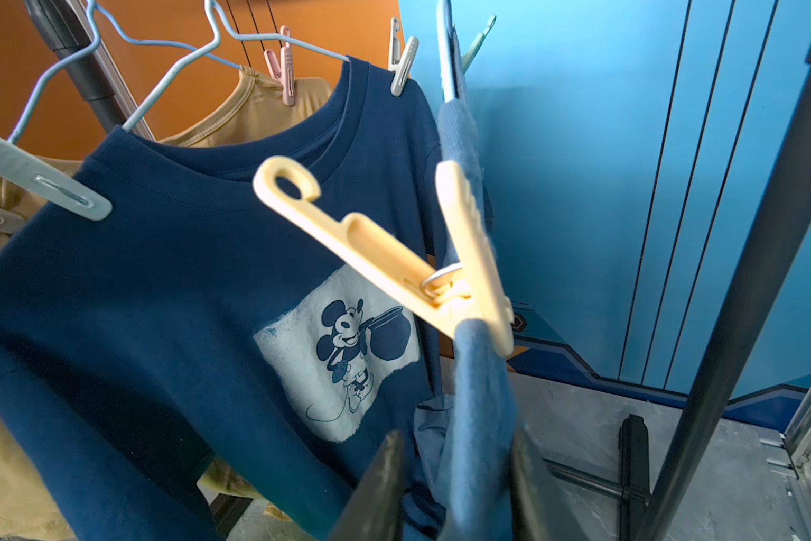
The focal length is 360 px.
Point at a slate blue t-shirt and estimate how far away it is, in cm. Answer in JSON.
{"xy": [174, 331], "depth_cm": 25.2}
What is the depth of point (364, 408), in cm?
43.6
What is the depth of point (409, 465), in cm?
52.9
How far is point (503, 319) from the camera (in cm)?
9.4
